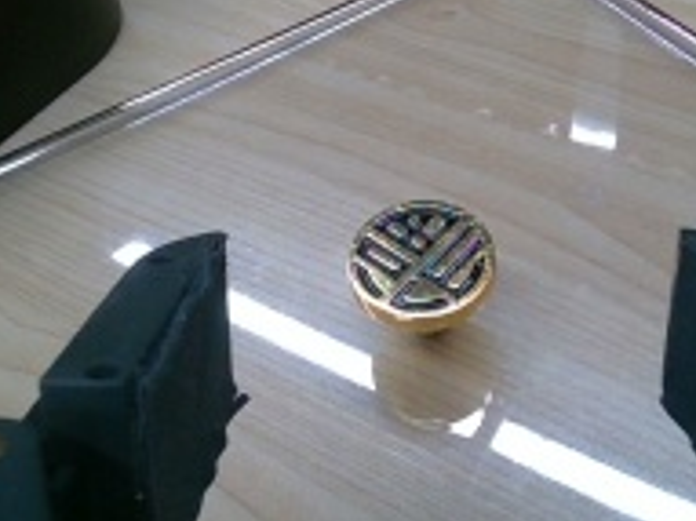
Operator: Say the depth of the gold knob seen at [424, 264].
[a] 10.8 inches [b] 6.9 inches [c] 4.4 inches [d] 17.0 inches
Robot: b
Operator: For this image, is point [107, 504] less than 6 inches away from the camera?
[a] Yes [b] No
Robot: a
Operator: How far off is point [581, 78] from whoever took this picture?
[a] 9.7 inches [b] 4.6 inches
Robot: a
Operator: Find the distance between point [450, 300] and the camera.
[a] 3.1 inches [b] 6.6 inches
Robot: b
Operator: Along the viewing direction, how far away is point [129, 147]?
[a] 10.1 inches [b] 5.0 inches [c] 14.3 inches [d] 7.1 inches
Robot: a
